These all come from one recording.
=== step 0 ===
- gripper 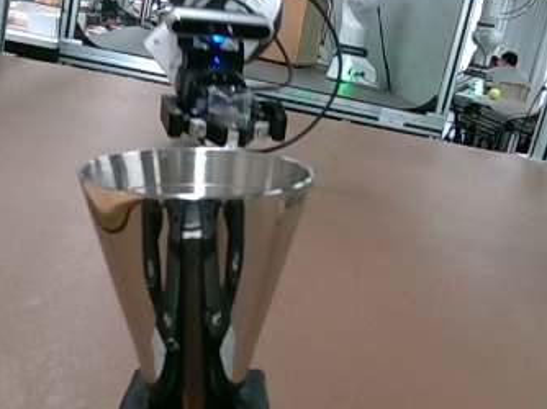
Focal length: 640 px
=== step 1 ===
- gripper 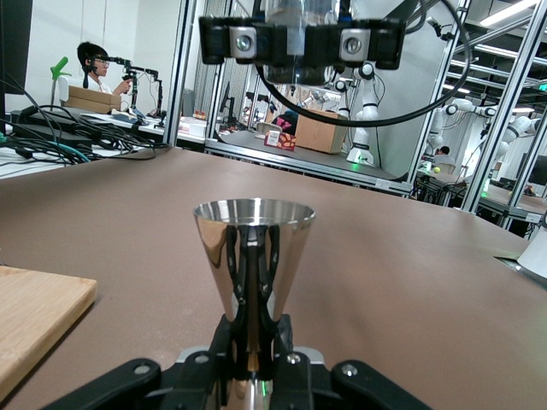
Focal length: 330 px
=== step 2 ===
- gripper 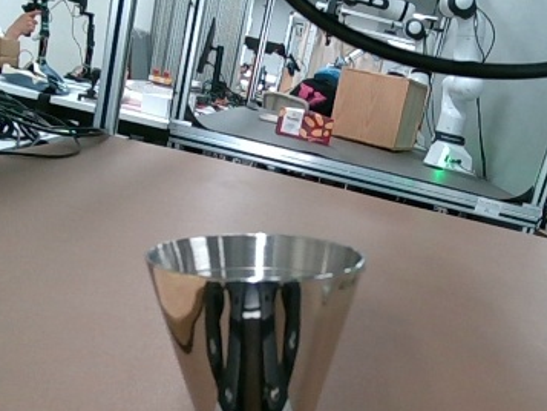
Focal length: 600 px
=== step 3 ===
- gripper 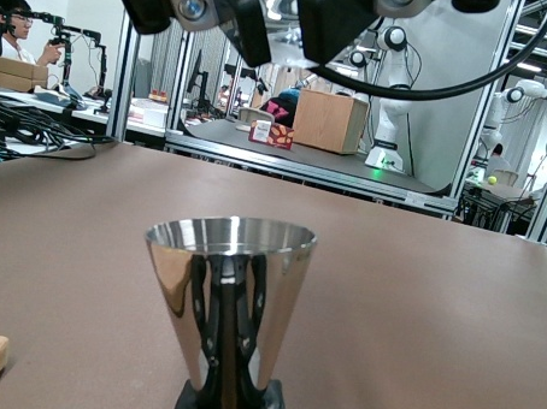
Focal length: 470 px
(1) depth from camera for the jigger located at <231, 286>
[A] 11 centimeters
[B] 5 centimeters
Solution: [A]
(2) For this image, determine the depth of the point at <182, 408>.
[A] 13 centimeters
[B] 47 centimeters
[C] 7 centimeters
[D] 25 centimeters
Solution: [A]
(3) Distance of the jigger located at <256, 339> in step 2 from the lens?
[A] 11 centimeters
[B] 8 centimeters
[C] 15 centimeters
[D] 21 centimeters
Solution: [A]
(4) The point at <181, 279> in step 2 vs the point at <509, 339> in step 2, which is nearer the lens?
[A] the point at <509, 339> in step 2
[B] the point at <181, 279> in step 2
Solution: [B]
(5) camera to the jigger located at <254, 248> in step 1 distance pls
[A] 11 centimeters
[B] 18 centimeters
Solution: [A]
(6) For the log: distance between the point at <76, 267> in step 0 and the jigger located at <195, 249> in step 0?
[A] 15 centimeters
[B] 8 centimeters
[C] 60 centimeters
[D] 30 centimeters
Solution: [D]
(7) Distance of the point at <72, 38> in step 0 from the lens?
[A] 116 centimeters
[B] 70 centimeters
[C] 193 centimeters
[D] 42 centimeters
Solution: [C]
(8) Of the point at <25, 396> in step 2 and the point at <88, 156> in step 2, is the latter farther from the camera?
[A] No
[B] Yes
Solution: [B]
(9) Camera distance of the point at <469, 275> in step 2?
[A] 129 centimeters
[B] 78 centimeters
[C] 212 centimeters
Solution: [B]
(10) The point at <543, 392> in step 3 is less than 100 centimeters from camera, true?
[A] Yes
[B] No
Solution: [A]
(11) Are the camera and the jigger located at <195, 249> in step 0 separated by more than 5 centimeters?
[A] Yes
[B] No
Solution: [A]
